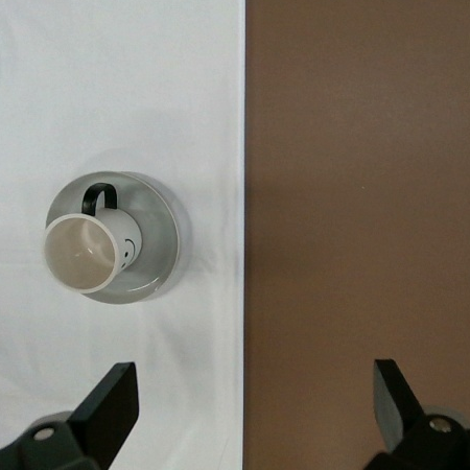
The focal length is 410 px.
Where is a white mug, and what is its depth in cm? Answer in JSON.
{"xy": [90, 244], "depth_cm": 56.3}
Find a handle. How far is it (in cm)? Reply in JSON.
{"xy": [95, 190], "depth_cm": 49.4}
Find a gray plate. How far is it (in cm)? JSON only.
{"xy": [139, 198], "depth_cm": 54.2}
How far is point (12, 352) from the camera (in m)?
0.606
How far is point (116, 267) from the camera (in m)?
0.481
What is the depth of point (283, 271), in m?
0.555
